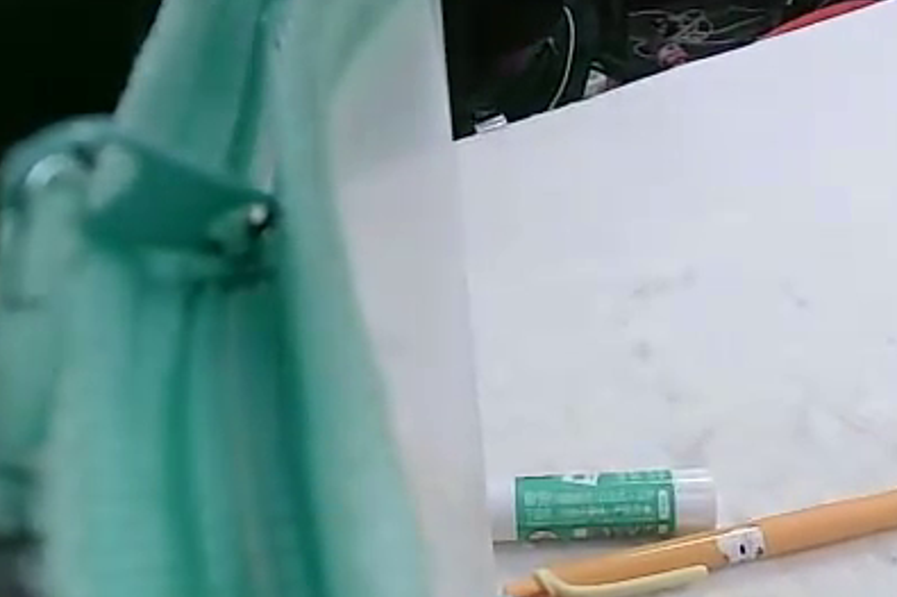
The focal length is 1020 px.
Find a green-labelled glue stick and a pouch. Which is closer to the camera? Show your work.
Green-labelled glue stick: at (609, 507), depth ≈ 31.2 cm
Pouch: at (260, 543), depth ≈ 11.9 cm
Depths: 11.9 < 31.2
Closer: pouch
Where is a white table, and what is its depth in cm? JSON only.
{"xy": [870, 268], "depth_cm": 40.4}
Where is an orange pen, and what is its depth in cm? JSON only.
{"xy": [780, 536], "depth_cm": 30.5}
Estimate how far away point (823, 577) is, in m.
0.30
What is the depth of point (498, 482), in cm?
32.7
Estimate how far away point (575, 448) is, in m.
0.35
